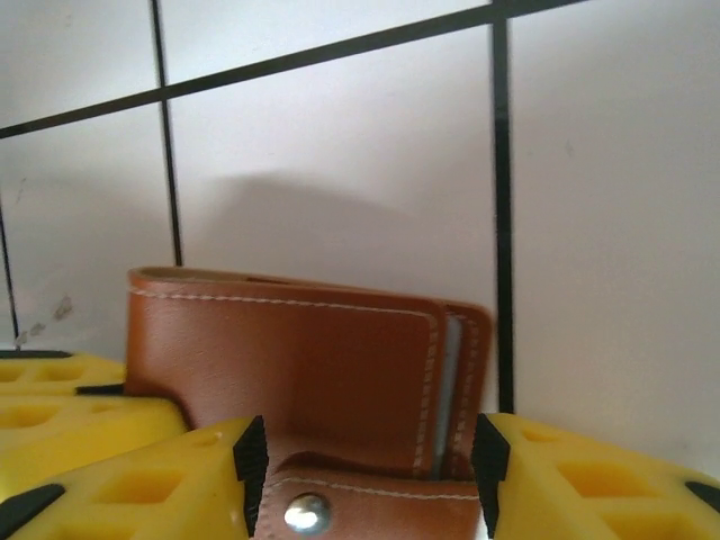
How far apart, point to point, are pixel 228,392 and the metal snap at 306,514?
A) 9 mm
B) 18 mm
C) 63 mm
D) 34 mm
Answer: D
Let me know the depth of pixel 327,185.
A) 115 mm
B) 54 mm
Answer: A
Looking at this photo, what's the depth of the metal snap at 306,514?
A) 102 mm
B) 217 mm
C) 149 mm
Answer: A
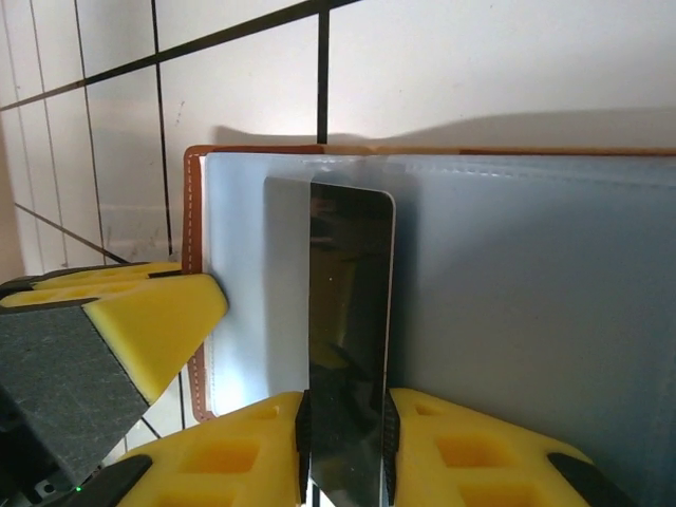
How far apart, point to point, are the dark card at 350,306 and pixel 94,314?
A) 73 mm
B) 129 mm
C) 41 mm
Answer: A
Let me know the depth of the dark card at 350,306.
A) 62 mm
B) 94 mm
Answer: B
Looking at this photo, what's the depth of pixel 94,314?
A) 114 mm
B) 432 mm
C) 59 mm
D) 222 mm
Answer: A
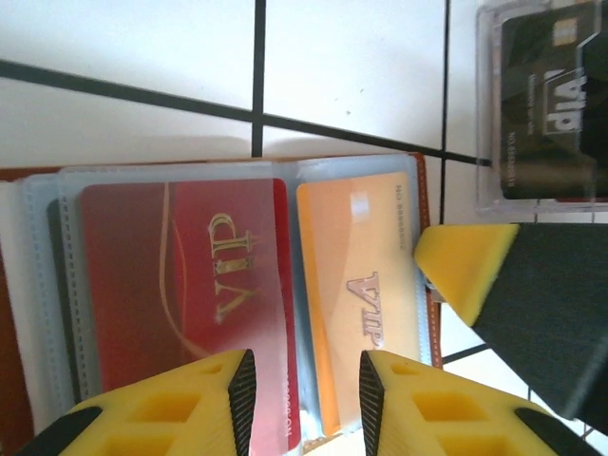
How far apart, point to point, are the red credit card at 181,304 and the tan credit card at 362,304?
A) 64 mm
B) 38 mm
C) 23 mm
D) 107 mm
Answer: A
Let me know the depth of the tan credit card at 362,304.
A) 78 mm
B) 132 mm
C) 226 mm
Answer: B
Looking at this photo, what's the depth of the red credit card at 181,304?
A) 96 mm
B) 53 mm
C) 173 mm
Answer: A
